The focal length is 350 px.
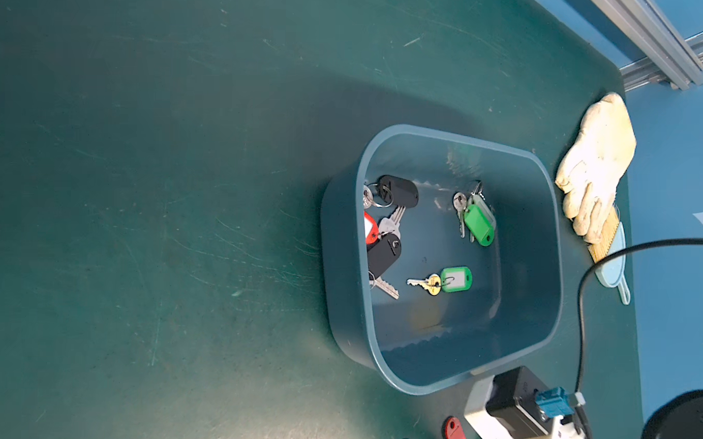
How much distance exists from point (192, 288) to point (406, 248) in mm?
175

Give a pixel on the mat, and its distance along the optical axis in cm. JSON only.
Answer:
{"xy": [71, 195], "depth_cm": 17.6}

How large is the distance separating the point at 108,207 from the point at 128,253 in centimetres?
2.5

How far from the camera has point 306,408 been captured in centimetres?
23.4

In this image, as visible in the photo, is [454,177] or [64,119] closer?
[64,119]

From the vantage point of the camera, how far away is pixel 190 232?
0.206 metres

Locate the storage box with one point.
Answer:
(342, 270)

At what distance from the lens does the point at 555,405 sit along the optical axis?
202mm

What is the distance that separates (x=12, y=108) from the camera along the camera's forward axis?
6.66 inches

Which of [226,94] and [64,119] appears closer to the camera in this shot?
[64,119]

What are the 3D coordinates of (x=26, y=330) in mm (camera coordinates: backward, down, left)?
(-159, 50, 155)

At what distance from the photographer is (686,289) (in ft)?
1.951

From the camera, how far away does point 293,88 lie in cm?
26.0

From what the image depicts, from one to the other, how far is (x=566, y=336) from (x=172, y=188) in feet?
1.651

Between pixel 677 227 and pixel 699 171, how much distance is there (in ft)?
0.303

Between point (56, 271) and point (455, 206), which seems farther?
point (455, 206)

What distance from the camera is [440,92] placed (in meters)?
0.356

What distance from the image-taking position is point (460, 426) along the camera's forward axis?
0.320 meters

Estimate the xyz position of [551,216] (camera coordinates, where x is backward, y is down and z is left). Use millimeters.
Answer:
(-338, -1, -192)
